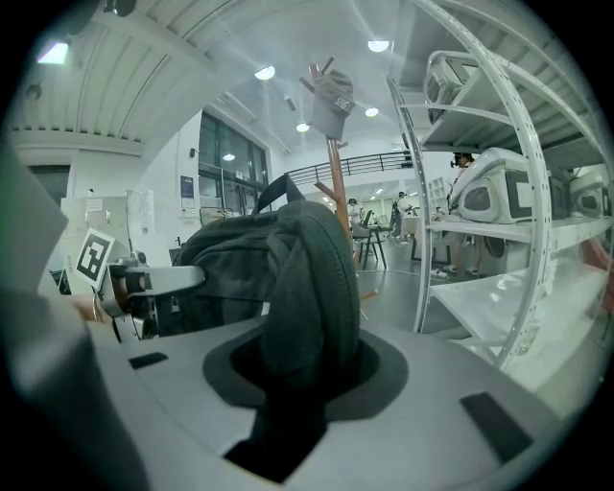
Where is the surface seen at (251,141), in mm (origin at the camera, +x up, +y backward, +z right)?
(3836, -4607, -2055)

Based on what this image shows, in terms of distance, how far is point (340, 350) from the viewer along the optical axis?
0.07 metres

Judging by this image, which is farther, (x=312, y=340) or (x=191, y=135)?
(x=191, y=135)

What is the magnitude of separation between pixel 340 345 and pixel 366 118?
651.8 cm

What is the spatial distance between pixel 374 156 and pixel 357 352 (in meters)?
6.61

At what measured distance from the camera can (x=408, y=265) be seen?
196.9 cm

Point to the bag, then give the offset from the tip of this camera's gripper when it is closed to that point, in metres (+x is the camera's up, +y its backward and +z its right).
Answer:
[298,279], offset (0.035, 0.035, 0.003)

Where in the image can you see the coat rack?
[336,183]

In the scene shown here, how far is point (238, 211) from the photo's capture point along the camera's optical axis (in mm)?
4014

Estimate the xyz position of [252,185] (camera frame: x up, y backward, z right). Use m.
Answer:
(2.005, -4.672, -1.865)

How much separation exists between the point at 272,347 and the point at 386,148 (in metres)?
6.78

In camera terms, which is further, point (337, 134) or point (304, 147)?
point (304, 147)

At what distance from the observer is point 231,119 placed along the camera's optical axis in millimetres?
3279

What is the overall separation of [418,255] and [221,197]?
463.2 centimetres

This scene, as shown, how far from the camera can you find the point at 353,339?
0.07m

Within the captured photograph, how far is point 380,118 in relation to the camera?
3998mm

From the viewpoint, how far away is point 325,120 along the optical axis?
1.139 feet

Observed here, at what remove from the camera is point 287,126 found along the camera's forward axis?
4309 mm

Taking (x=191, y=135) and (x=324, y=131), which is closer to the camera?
(x=324, y=131)
